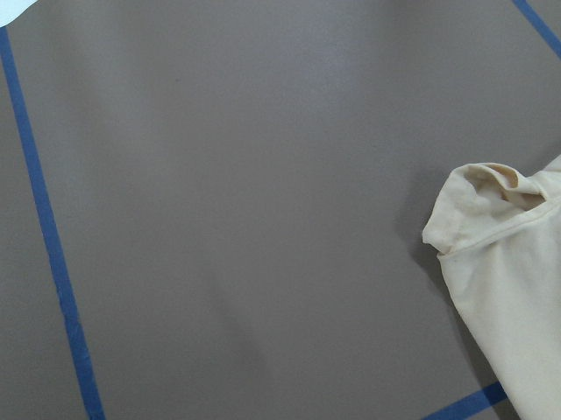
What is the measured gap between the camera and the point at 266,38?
0.33 metres

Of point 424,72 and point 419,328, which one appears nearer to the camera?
point 419,328

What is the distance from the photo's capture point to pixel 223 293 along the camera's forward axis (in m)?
0.26

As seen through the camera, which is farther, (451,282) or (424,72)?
(424,72)

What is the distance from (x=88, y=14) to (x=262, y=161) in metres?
0.21

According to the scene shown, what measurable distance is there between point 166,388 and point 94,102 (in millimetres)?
216

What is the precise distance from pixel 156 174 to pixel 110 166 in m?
0.04

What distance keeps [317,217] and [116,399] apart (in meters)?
0.17

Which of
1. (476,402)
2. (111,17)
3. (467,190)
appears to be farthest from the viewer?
(111,17)

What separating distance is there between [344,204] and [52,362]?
0.21 metres

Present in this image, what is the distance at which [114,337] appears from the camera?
255mm

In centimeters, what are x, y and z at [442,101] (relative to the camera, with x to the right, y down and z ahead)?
(11.9, -8.2, 30.0)

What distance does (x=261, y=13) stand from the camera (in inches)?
13.21

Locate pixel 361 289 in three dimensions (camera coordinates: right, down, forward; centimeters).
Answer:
(5.1, 4.9, 25.7)

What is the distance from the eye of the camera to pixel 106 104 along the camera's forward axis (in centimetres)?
31.2

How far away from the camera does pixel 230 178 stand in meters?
0.29

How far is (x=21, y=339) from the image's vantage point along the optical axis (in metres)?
0.26

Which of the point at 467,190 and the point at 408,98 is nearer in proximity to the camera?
the point at 467,190

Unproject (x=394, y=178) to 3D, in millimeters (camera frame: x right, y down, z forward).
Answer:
(78, -23, 282)

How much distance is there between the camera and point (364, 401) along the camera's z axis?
0.774 ft

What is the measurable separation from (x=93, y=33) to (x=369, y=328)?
0.32m

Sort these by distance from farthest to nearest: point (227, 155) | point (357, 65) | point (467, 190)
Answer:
point (357, 65)
point (227, 155)
point (467, 190)

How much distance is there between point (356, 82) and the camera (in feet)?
1.01
